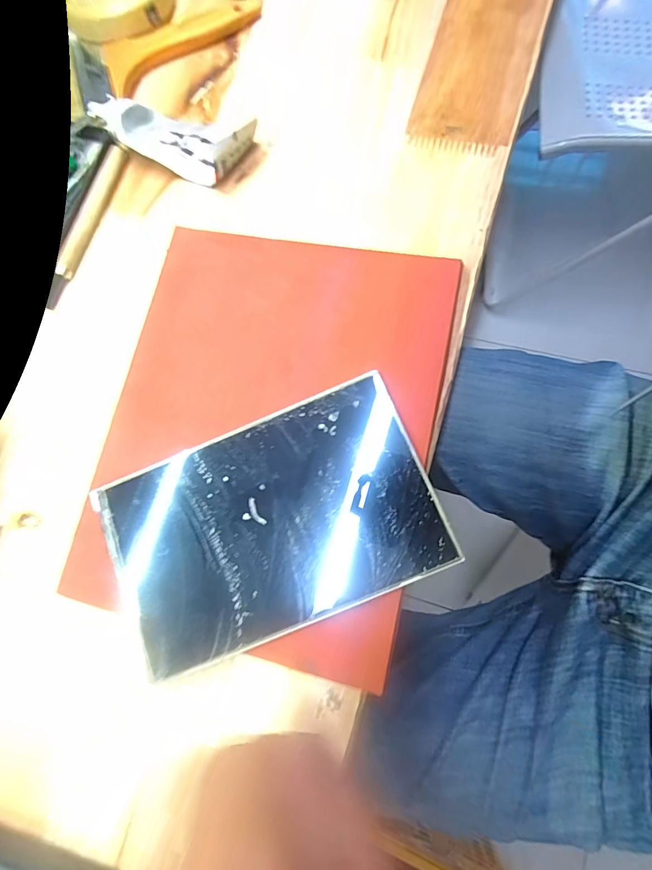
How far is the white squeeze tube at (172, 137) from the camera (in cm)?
29.7
